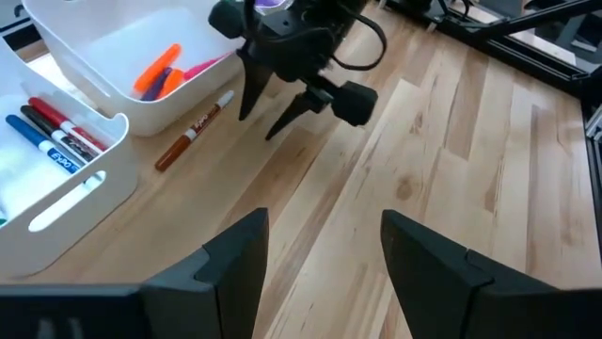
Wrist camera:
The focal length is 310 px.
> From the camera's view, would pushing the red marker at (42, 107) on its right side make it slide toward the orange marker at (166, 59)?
No
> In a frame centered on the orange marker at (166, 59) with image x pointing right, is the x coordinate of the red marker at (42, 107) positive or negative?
Negative
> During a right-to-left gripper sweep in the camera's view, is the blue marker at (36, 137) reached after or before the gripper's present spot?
After
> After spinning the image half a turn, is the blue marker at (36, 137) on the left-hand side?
No
